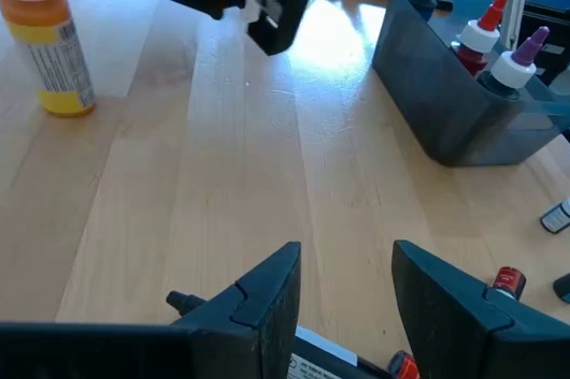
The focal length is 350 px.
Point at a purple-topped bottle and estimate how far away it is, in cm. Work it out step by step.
Location: (513, 69)
Edge pixels: (509, 51), (532, 74)
Span in pixels = sqrt((532 - 509)^2 + (74 - 51)^2) = 33 px
Physical span ≈ 2.6 cm
Distance from the camera = focal length * physical span / span in pixels = 350 * 2.6 / 33 = 27.6 cm
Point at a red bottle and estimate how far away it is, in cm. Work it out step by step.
Location: (480, 35)
Edge pixels: (468, 22), (495, 42)
Span in pixels = sqrt((495 - 468)^2 + (42 - 22)^2) = 34 px
Physical span ≈ 2.8 cm
Distance from the camera = focal length * physical span / span in pixels = 350 * 2.8 / 34 = 28.8 cm
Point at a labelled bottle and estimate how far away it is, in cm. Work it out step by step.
Location: (40, 23)
Edge pixels: (26, 63), (79, 42)
Span in pixels = sqrt((79 - 26)^2 + (63 - 42)^2) = 57 px
Physical span ≈ 3.4 cm
Distance from the camera = focal length * physical span / span in pixels = 350 * 3.4 / 57 = 20.9 cm
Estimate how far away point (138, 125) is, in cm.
26.3
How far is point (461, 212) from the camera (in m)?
0.29
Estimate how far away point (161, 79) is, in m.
0.30
